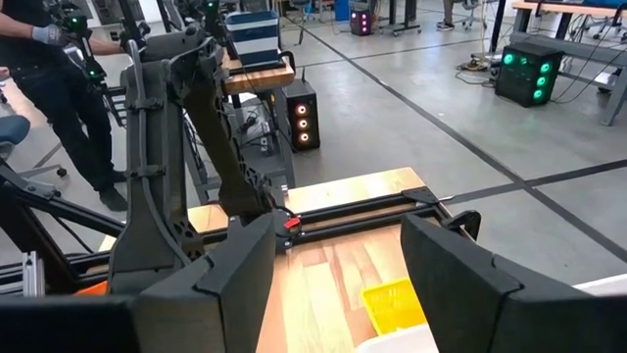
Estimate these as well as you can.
| nearer the camera, pixel (x=479, y=321) or pixel (x=442, y=26) | pixel (x=479, y=321) |
| 3D dist pixel (x=479, y=321) to pixel (x=26, y=75) (m) | 2.21 |
| estimated depth of pixel (x=150, y=199) (m) | 0.30 |
| range to pixel (x=26, y=75) (m) | 1.61 |
| range to pixel (x=438, y=179) (m) | 2.13 |
| pixel (x=460, y=45) camera distance (m) | 4.93 |
